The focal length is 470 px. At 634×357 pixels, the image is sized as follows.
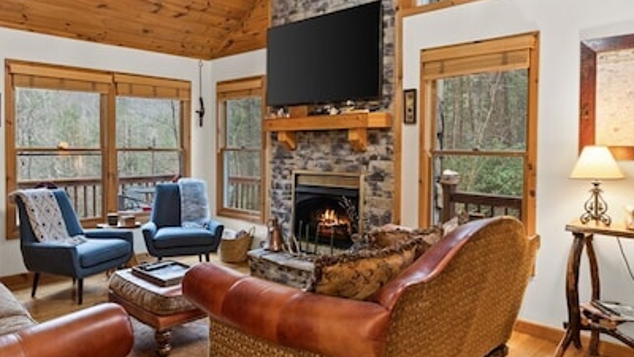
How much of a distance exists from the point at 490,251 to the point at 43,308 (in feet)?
11.9

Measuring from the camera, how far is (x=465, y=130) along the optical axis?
13.6 ft

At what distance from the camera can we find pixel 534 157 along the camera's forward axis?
11.8 ft

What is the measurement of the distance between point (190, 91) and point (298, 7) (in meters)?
1.92

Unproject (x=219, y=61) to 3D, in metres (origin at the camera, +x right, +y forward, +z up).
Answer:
(-1.32, 6.17, 1.59)

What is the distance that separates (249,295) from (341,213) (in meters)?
2.95

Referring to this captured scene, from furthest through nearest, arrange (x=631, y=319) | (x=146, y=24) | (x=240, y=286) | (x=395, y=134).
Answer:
1. (x=146, y=24)
2. (x=395, y=134)
3. (x=631, y=319)
4. (x=240, y=286)

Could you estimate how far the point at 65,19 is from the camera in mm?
4710

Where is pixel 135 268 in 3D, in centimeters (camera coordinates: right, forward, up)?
(-136, 352, -67)

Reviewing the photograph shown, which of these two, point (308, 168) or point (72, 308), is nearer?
point (72, 308)

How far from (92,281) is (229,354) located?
9.73ft

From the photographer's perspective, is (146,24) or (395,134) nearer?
(395,134)

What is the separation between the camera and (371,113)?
4.47 metres

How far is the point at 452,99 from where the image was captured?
421 centimetres

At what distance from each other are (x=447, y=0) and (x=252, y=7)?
270cm

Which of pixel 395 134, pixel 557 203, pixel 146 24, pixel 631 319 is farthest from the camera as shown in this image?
pixel 146 24

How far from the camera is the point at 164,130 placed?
6.08 metres

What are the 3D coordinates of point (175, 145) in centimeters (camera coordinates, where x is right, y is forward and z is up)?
(-190, 618, 46)

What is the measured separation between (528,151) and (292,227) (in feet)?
8.82

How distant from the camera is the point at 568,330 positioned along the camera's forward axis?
312cm

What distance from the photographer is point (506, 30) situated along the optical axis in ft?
12.0

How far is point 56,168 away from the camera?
513 centimetres

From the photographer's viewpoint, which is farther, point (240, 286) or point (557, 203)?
point (557, 203)
